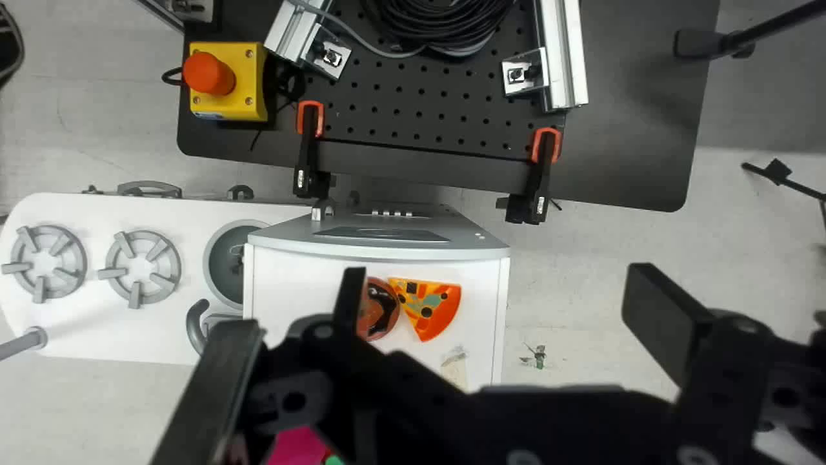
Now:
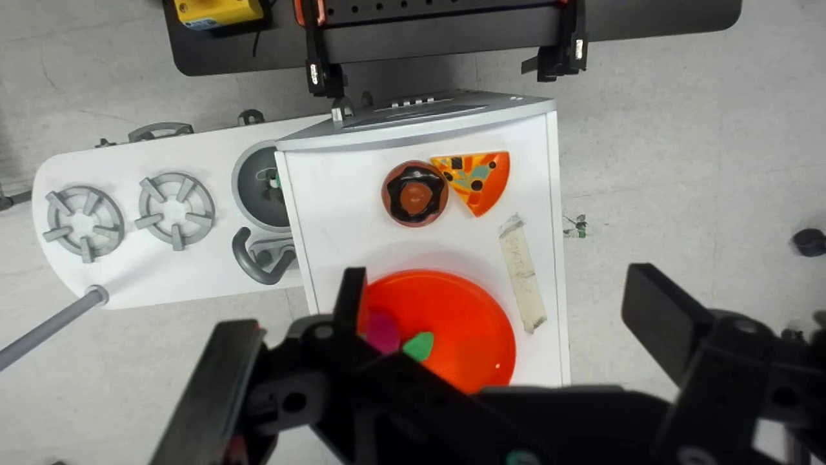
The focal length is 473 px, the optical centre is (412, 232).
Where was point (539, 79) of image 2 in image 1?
[507, 219]
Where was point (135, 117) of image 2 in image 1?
[130, 167]
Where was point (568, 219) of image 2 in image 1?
[525, 349]
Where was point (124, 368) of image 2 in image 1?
[38, 418]
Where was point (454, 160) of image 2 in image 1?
[410, 284]
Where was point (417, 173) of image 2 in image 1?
[372, 290]
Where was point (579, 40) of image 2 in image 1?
[542, 197]
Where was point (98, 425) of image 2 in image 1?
out of view
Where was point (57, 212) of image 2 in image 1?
[23, 247]
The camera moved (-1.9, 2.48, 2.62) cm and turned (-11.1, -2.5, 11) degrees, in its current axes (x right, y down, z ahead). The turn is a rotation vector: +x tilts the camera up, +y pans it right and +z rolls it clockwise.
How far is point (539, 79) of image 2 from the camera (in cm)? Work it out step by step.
Same point in image 1: (507, 219)
Lens distortion: small
Without the rotation = (507, 219) rotated by (11.1, 2.5, -11) degrees = (518, 105)
Parallax in y = 105 − 79 = 26 px
Pixels from centre = 105 − 232 = -127 px
Depth = (focal length × move down − pixels from centre × move ahead) ÷ parallax = (473 × 2.48 − (-127) × 2.62) ÷ 26 = (1173.04 − (-332.74)) ÷ 26 = 1505.78 ÷ 26 = 57.9 cm
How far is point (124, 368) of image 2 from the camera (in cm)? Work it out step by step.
Same point in image 1: (38, 418)
Lens distortion: small
Without the rotation = (38, 418) rotated by (11.1, 2.5, -11) degrees = (123, 373)
Parallax in y = 373 − 368 = 5 px, too small to triangulate
Depth ≈ 146.8 cm
